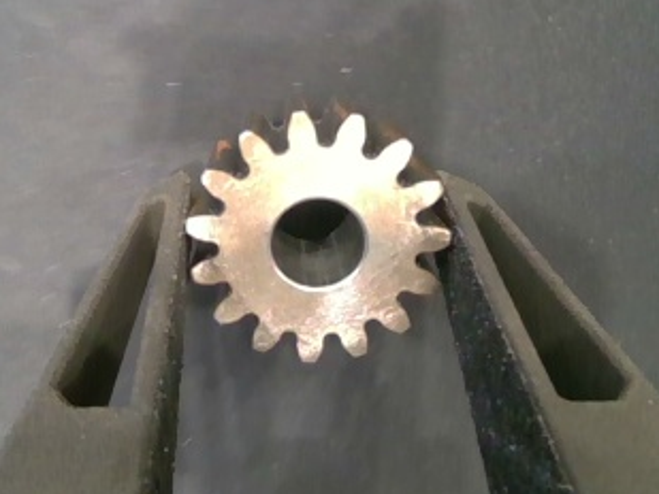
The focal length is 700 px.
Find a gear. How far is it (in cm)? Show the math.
Location: (318, 237)
Edges: (301, 110), (331, 332)
Span in pixels = √((331 − 301)² + (332 − 110)²) = 224 px
Real span ≈ 3.7 cm
Depth = focal length × real span / span in pixels = 700 × 3.7 / 224 = 11.6 cm
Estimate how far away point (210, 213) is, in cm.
11.5
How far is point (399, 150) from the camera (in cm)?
10.9
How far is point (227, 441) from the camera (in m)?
0.159
